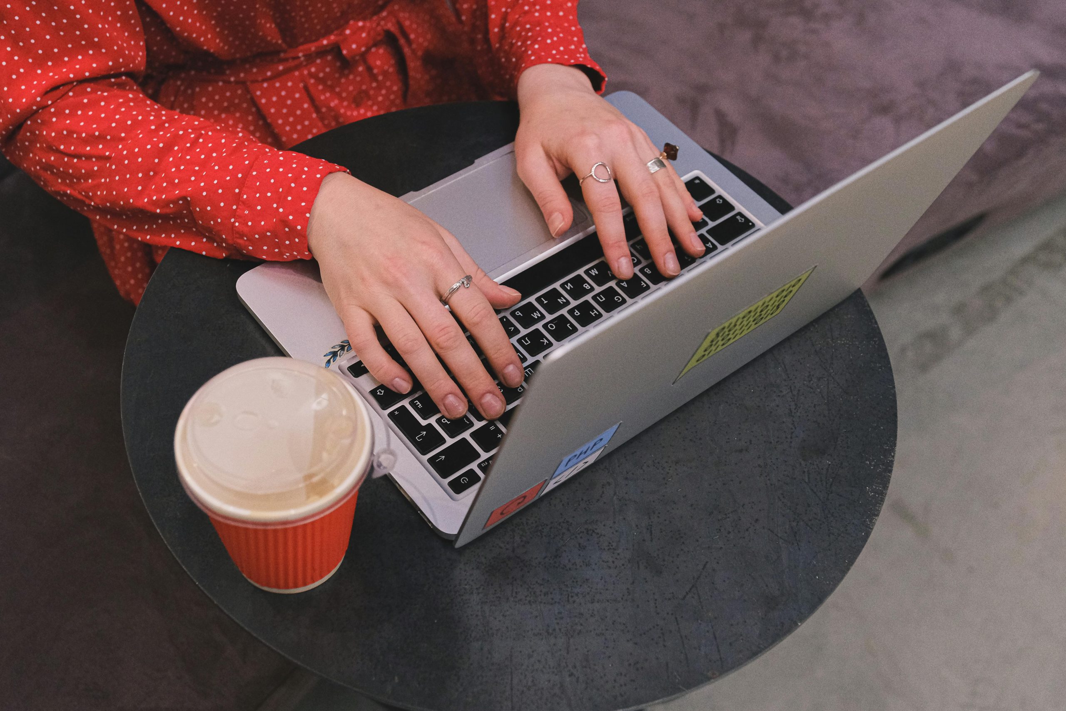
* **measured depth of the laptop keyboard:** 24.1 inches
* **measured depth of the disposable coffee cup @ <276, 467>:** 17.1 inches
* **grip width for the disposable coffee cup @ <276, 467>:** 3.2 inches
* **Distance (the laptop keyboard @ <539, 332>, the disposable coffee cup @ <276, 467>):** 8.6 inches
